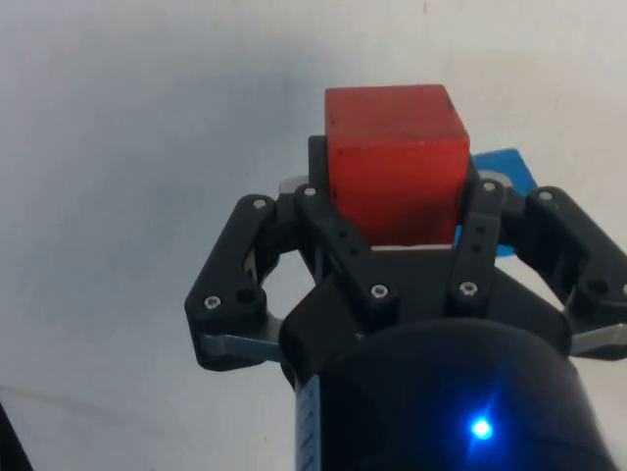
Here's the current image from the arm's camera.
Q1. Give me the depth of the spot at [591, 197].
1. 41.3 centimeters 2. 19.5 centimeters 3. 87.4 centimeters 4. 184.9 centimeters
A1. 1

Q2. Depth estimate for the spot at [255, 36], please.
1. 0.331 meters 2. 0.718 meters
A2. 1

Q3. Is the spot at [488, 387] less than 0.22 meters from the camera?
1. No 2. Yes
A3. 2

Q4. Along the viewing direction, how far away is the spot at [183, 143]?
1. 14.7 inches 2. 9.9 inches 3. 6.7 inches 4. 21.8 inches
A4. 1

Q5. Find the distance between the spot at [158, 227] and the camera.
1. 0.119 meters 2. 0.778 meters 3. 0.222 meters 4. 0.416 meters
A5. 4

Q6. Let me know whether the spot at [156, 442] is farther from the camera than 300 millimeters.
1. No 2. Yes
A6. 2

